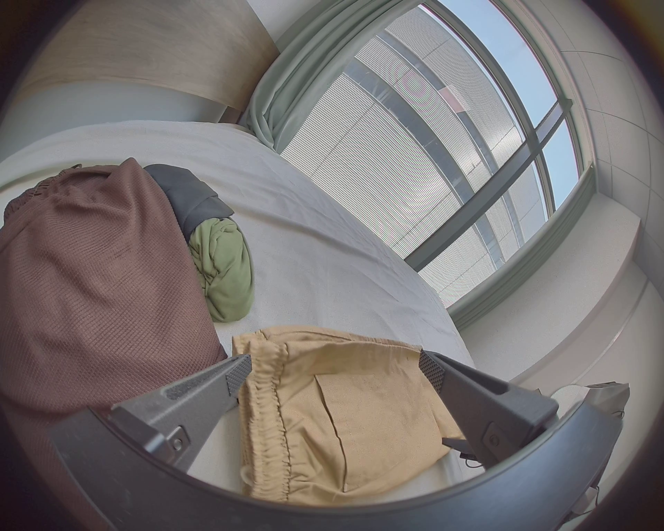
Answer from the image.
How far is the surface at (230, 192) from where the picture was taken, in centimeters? It's 32.7 centimeters away.
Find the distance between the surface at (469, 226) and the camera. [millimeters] It's 1184 millimeters away.
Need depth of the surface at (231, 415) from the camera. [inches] The depth is 4.5 inches.
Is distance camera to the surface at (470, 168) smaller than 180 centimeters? yes
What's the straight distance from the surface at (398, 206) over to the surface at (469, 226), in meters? Straight line: 0.622 meters.
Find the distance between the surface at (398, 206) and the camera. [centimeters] I'd say 121.3 centimeters.
